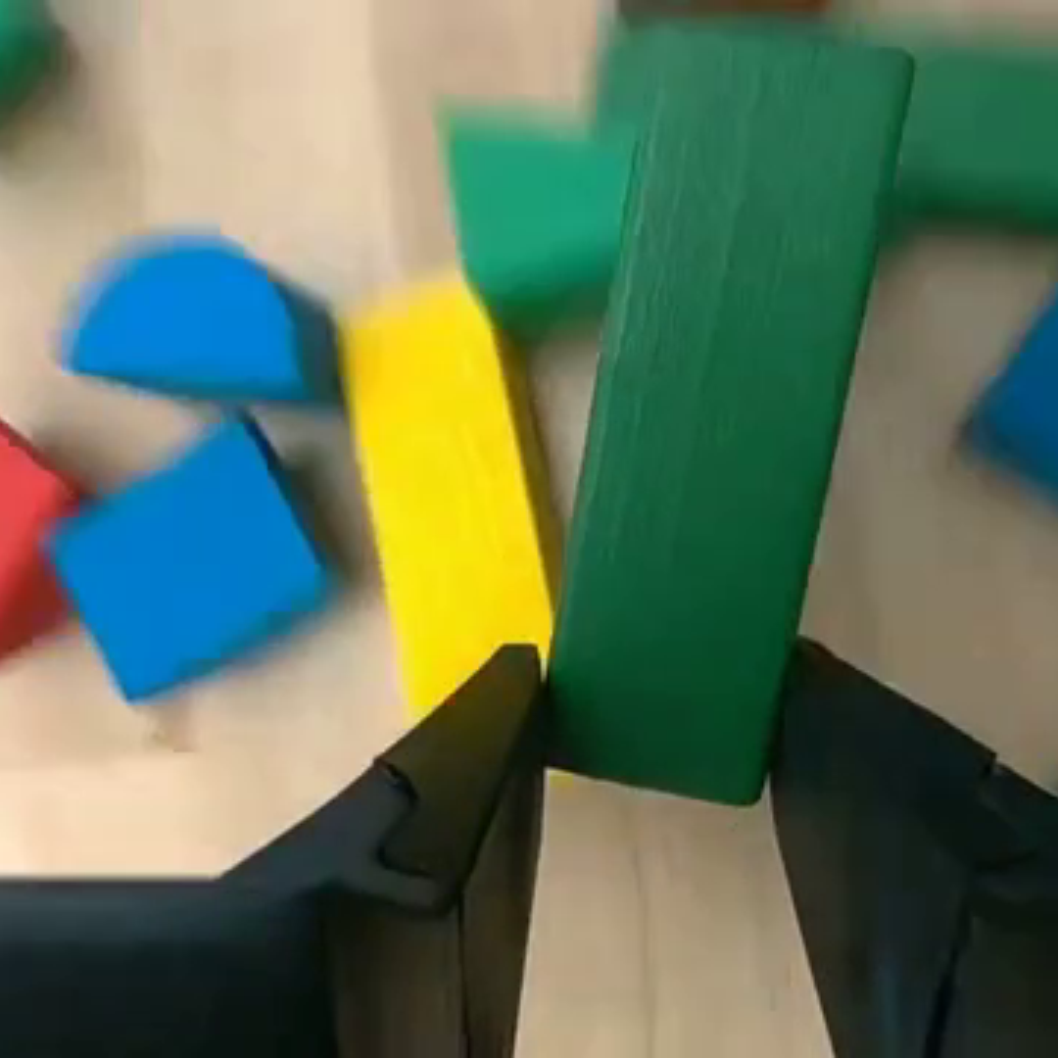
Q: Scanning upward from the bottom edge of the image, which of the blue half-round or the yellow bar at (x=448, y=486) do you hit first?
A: the yellow bar
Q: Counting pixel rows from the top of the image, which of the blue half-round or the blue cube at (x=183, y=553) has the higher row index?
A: the blue cube
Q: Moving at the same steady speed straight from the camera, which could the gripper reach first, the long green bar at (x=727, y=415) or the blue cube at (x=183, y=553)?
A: the long green bar
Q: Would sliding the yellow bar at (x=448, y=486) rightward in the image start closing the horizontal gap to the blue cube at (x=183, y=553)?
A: no
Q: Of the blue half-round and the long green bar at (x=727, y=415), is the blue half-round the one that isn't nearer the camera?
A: yes
